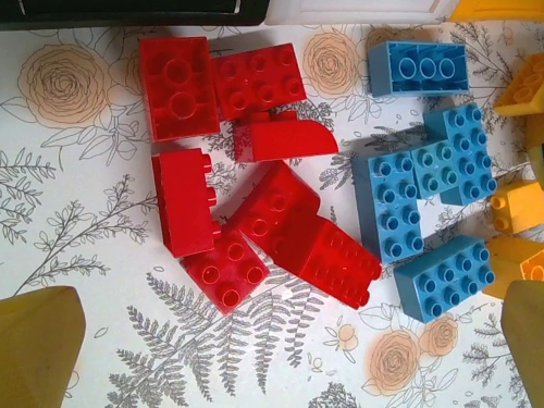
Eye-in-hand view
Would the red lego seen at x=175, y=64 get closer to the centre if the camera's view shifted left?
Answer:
yes
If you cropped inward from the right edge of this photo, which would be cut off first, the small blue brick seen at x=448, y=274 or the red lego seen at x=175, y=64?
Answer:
the small blue brick
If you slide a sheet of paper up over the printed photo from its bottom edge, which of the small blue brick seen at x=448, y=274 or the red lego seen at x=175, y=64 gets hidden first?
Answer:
the small blue brick
